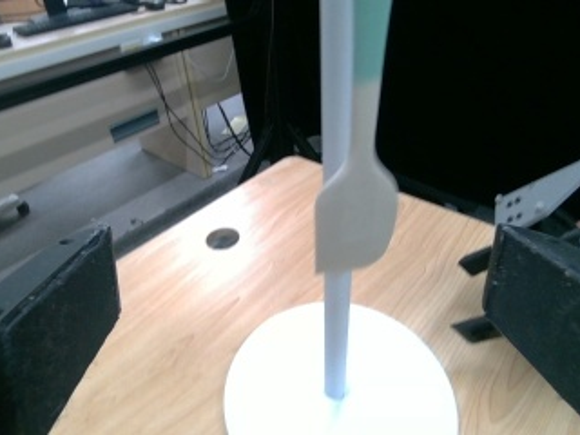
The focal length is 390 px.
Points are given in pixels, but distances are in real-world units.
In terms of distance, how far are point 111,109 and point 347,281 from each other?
4.666 ft

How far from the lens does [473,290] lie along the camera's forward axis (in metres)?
0.462

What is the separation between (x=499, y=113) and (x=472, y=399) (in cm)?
113.3

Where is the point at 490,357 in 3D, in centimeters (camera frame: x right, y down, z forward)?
(19.3, 13.6, 39.6)

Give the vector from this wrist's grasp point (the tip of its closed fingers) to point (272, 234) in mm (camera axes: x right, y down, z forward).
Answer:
(-26, 17, 449)

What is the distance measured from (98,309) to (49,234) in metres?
1.779

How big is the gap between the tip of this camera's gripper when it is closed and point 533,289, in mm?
58

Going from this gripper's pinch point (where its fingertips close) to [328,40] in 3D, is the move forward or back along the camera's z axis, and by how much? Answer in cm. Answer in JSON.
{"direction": "forward", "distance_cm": 6.6}

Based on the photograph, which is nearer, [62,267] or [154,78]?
[62,267]

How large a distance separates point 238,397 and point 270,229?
258 millimetres

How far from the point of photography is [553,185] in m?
0.331

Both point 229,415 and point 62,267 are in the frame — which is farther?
point 229,415

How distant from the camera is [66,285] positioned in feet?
0.230

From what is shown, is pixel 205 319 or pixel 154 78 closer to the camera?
pixel 205 319

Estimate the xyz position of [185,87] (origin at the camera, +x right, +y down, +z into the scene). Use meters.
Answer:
(-0.442, -0.548, 1.630)

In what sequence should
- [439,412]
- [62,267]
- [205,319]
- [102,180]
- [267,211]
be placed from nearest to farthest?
1. [62,267]
2. [439,412]
3. [205,319]
4. [267,211]
5. [102,180]

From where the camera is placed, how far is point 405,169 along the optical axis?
161.5 cm

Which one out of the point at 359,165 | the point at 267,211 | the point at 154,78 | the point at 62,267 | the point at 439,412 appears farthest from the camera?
the point at 154,78

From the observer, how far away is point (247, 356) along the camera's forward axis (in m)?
0.399

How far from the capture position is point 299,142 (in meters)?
1.597

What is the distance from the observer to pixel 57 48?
1.177m

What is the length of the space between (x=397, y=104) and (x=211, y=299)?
1.223 metres

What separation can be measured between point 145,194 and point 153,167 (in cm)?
25.6

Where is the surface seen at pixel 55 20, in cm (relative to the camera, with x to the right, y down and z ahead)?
(-87.4, -73.4, 138.7)

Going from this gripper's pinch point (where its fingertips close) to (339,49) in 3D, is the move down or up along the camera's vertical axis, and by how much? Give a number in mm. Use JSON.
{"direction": "up", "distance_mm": 83}

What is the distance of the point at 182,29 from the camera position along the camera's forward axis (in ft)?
5.001

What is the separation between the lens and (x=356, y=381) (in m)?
0.375
